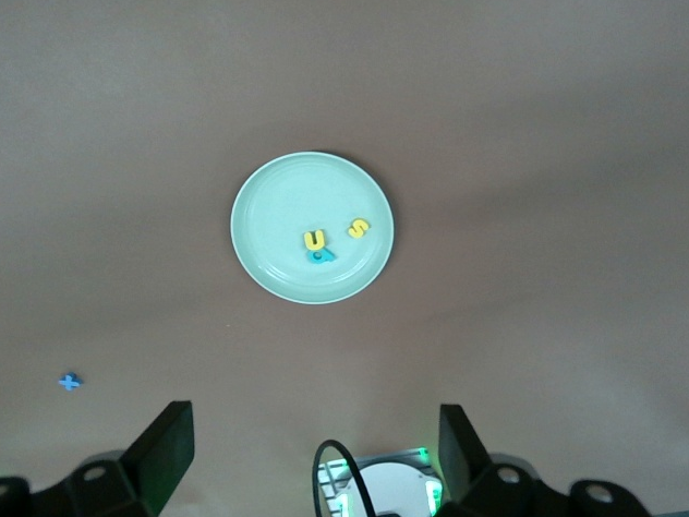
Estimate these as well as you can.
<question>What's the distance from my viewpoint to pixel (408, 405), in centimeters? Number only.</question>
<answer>65.8</answer>
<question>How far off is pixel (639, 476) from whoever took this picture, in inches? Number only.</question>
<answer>28.4</answer>
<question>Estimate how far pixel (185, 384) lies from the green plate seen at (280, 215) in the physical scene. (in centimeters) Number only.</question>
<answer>31.9</answer>
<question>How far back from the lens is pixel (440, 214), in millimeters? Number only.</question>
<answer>527</answer>
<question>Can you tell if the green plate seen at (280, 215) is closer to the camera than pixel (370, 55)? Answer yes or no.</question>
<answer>no</answer>
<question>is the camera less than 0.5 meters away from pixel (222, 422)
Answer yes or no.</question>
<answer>no</answer>
